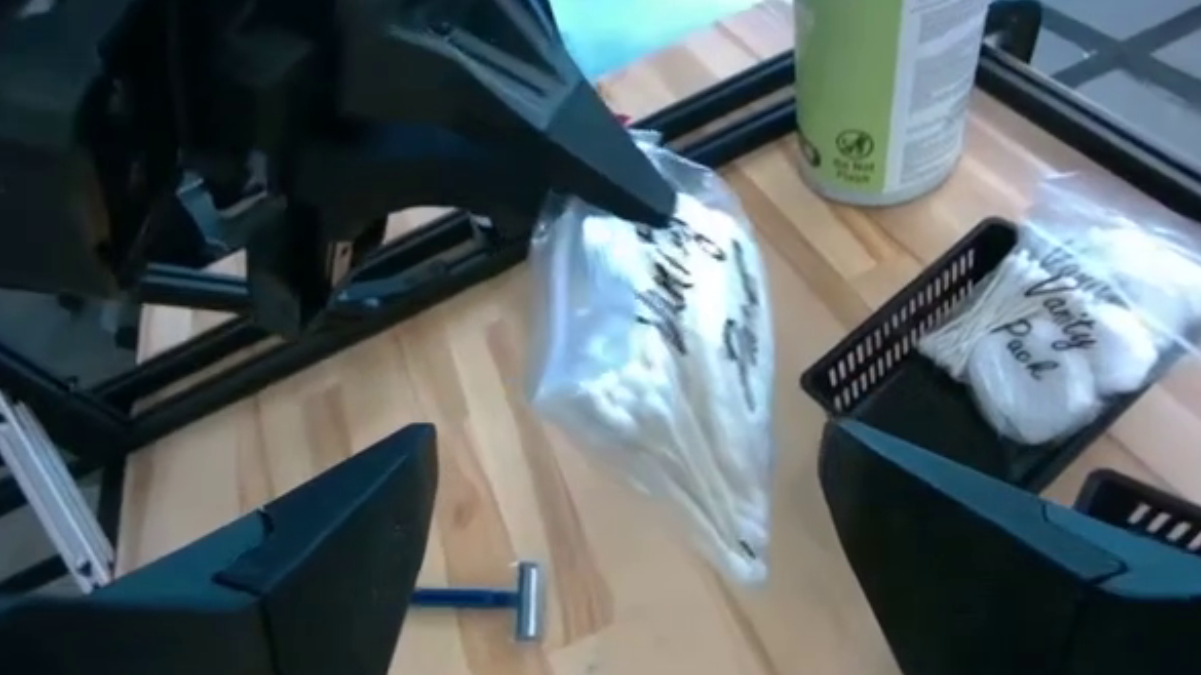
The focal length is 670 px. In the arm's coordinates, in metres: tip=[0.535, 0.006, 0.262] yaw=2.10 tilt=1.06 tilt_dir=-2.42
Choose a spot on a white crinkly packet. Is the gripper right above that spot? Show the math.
White crinkly packet: pixel (670, 370)
Spot straight below the gripper: (689, 537)
Error right in the image ≈ 0.004 m
Error up in the image ≈ 0.022 m
Image right, in the arm's axes = (cos(yaw), sin(yaw)) = (cos(2.10), sin(2.10)) = (-0.505, 0.863)
Image up, in the arm's axes = (-sin(yaw), cos(yaw)) = (-0.863, -0.505)
Move = error right × image right + error up × image up = 0.004 × (-0.505, 0.863) + 0.022 × (-0.863, -0.505) = (-0.021, -0.008) m
Target = tip + move = (0.535, 0.006) + (-0.021, -0.008) = (0.514, -0.002) m
Length of the move = √((-0.021)² + (-0.008)²) = 0.022 m
Lined up (within 0.02 m)? 0.022 ≥ 0.02, so no
